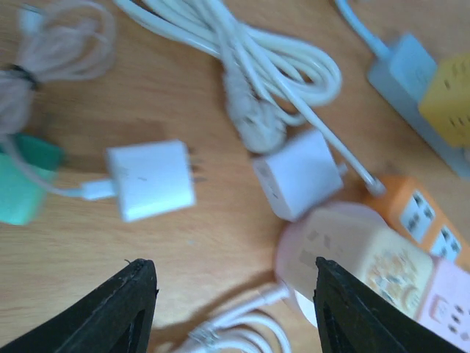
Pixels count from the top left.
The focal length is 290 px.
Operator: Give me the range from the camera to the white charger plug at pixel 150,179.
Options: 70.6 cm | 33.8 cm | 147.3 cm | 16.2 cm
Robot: 16.2 cm
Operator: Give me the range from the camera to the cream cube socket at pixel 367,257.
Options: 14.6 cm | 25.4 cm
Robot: 14.6 cm
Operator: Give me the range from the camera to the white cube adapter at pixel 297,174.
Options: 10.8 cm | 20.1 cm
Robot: 20.1 cm
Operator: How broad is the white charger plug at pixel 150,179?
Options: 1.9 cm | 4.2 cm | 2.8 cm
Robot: 4.2 cm
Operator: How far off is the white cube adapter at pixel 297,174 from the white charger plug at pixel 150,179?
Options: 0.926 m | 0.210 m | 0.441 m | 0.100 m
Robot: 0.100 m
